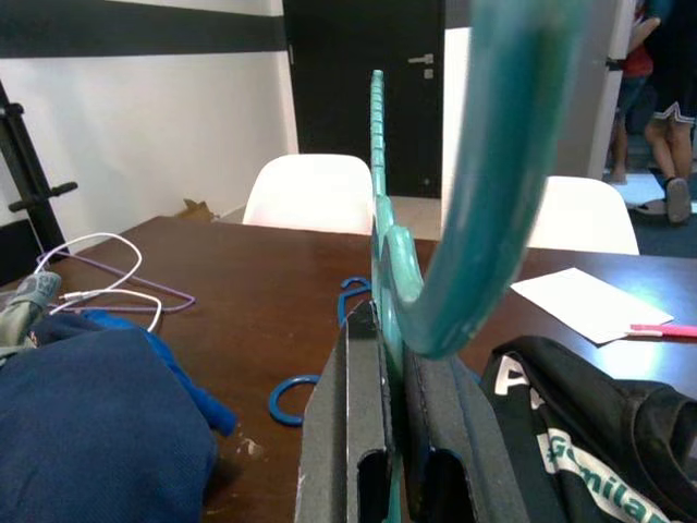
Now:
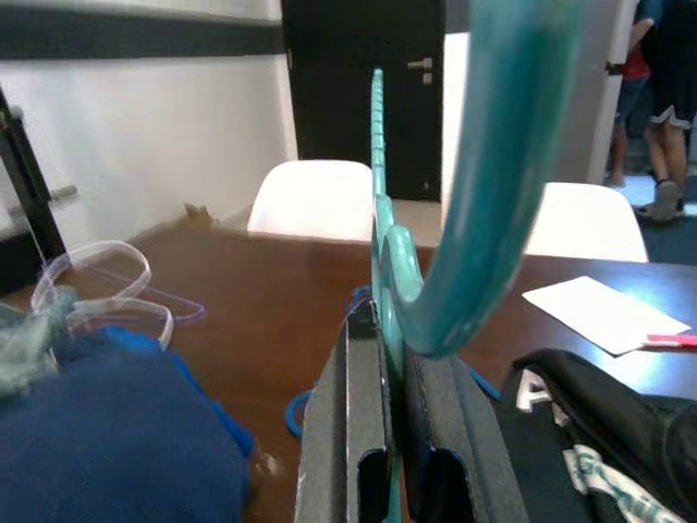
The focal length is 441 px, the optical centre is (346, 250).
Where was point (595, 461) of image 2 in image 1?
[566, 444]
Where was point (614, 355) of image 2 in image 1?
[597, 344]
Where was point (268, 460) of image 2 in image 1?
[249, 445]
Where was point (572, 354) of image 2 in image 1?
[551, 341]
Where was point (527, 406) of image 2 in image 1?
[505, 392]
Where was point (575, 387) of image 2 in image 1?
[551, 372]
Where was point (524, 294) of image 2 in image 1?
[513, 285]
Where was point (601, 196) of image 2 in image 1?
[599, 190]
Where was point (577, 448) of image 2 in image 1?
[551, 431]
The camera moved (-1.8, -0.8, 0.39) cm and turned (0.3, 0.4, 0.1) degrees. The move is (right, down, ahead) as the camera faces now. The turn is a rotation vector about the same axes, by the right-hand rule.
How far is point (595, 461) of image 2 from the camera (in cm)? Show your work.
In image 1: (566, 444)
Lens distortion: small
With the camera's turn undone = (566, 444) rotated by (-0.3, -0.4, -0.1) degrees = (563, 446)
Parallax in x = 563 - 595 = -32 px
Pixels from centre = 563 - 346 = 217 px
Depth = (focal length * move right - pixels from centre * move ahead) / parallax = (441 * (-1.8) - 217 * 0.39) / (-32) = (-793.8 - 84.63) / (-32) = -878.43 / (-32) = 27.5 cm
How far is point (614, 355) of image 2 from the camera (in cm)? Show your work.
In image 1: (597, 344)
Lens distortion: small
With the camera's turn undone = (597, 344) rotated by (-0.3, -0.4, -0.1) degrees = (593, 346)
Parallax in x = 593 - 614 = -21 px
Pixels from centre = 593 - 346 = 247 px
Depth = (focal length * move right - pixels from centre * move ahead) / parallax = (441 * (-1.8) - 247 * 0.39) / (-21) = (-793.8 - 96.33) / (-21) = -890.13 / (-21) = 42.4 cm
